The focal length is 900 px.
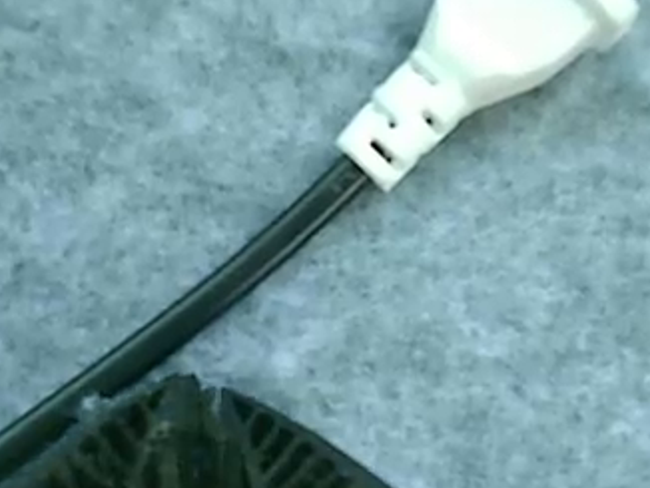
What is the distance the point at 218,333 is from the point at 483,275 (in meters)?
0.04

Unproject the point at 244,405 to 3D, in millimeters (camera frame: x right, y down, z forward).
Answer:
(-10, 21, 116)

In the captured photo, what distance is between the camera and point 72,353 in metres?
0.12

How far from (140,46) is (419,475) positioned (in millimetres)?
73

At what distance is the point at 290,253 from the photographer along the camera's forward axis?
0.414ft

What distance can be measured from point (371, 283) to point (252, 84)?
0.03 metres

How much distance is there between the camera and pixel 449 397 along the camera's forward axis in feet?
0.42

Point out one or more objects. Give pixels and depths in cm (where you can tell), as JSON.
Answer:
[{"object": "loose white plug", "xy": [517, 0], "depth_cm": 11.9}, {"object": "black cable", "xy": [218, 287]}]

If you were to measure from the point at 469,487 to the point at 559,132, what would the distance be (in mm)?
52

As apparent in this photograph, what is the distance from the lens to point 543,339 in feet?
0.43

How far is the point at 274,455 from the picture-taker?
107 millimetres

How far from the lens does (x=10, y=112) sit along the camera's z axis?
0.13 meters

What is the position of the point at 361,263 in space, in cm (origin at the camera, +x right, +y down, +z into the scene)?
(0.5, 0.3, 12.8)

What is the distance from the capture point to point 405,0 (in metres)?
0.13

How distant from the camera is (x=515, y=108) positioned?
0.13m
